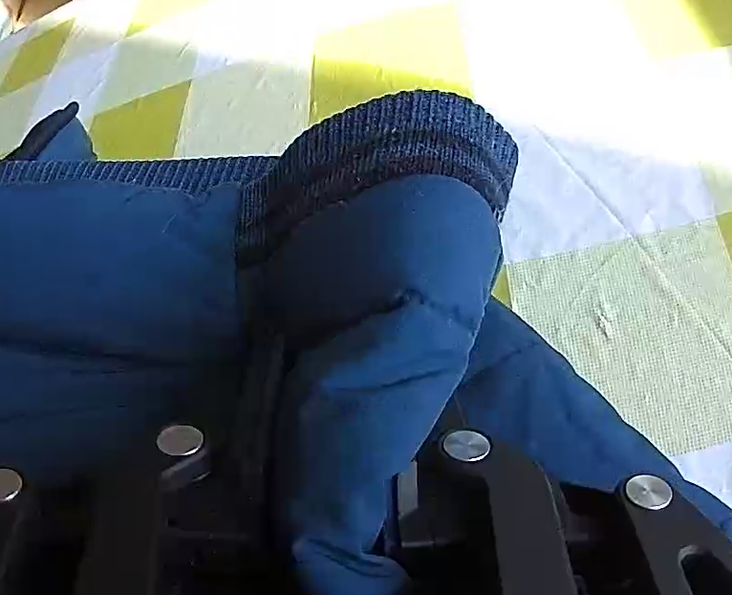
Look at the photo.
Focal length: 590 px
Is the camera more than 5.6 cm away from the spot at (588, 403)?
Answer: yes
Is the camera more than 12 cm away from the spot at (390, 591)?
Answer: no
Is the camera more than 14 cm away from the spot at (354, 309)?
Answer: no
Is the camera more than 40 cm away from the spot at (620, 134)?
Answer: no
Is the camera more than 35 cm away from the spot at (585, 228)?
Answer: no
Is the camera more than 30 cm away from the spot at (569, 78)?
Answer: no
